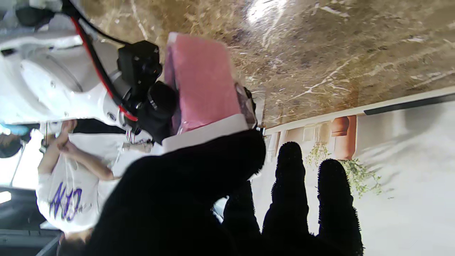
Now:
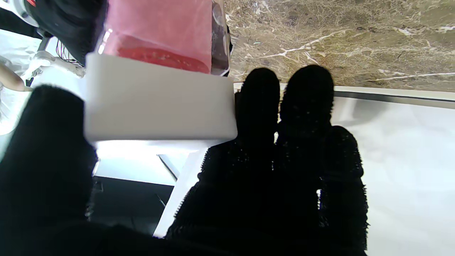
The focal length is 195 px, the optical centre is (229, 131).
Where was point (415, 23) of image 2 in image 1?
[420, 30]
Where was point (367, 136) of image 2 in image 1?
[430, 146]
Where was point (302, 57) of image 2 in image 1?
[327, 88]
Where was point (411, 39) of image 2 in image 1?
[426, 43]
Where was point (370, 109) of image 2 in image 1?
[424, 116]
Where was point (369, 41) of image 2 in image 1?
[385, 57]
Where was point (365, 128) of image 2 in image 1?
[425, 138]
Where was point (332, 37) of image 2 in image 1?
[348, 65]
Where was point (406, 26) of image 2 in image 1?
[413, 35]
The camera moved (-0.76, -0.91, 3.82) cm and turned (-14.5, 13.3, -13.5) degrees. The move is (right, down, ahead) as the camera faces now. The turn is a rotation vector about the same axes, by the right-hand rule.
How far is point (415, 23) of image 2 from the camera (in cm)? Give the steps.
Match in image 1: (420, 30)
Lens distortion: too large to triangulate
Depth ≈ 25.7 cm
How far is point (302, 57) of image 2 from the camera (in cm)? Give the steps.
Match in image 1: (327, 88)
Lens distortion: small
Corrected for the turn = (327, 88) rotated by (14.5, -13.3, 13.5) degrees = (293, 59)
Parallax in x = 293 − 302 = -9 px, too small to triangulate
Depth ≈ 46.7 cm
